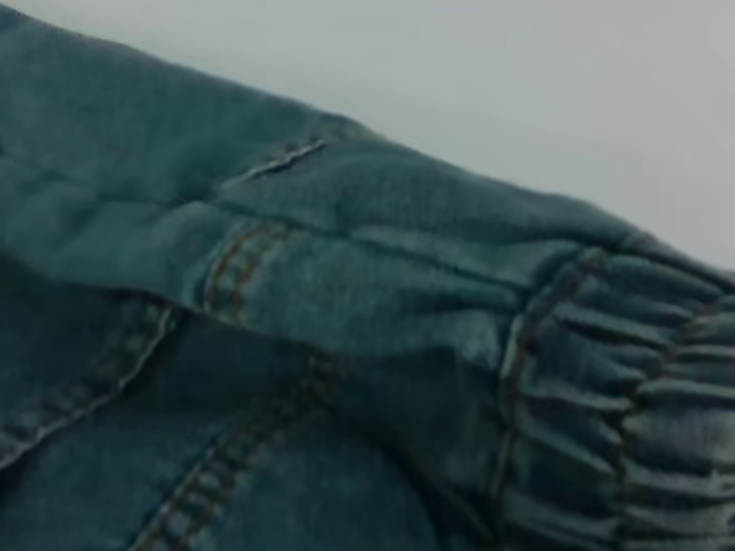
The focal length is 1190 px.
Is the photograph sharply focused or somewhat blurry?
The photograph is somewhat blurry.
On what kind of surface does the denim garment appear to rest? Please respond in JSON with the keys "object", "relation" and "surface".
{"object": "denim garment", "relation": "on", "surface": "plain pale grey surface"}
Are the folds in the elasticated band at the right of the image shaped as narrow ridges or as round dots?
The folds are shaped as narrow ridges.
What's the range from the camera to the gathered waistband seen at (645, 481)?
7.0 inches
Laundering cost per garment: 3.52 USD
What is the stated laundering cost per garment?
The stated laundering cost is 3.52 USD per garment.
